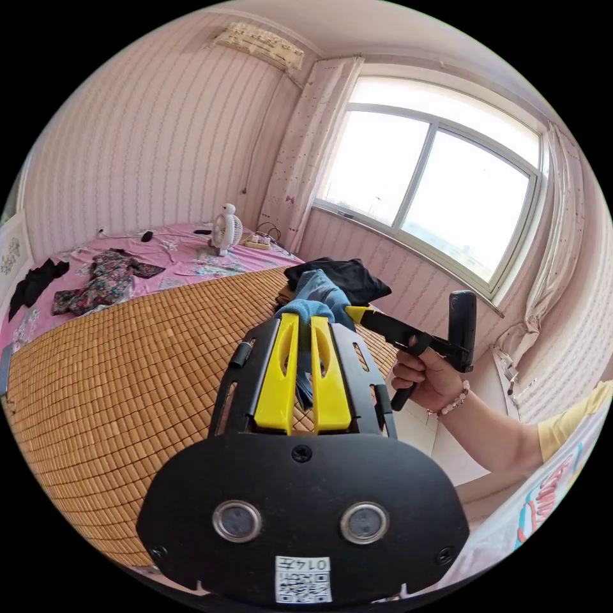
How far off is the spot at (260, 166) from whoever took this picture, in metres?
1.68

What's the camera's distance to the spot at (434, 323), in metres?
1.38

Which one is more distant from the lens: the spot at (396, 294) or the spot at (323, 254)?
spot at (323, 254)

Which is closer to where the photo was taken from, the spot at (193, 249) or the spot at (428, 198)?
spot at (193, 249)

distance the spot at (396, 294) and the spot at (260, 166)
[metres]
2.09

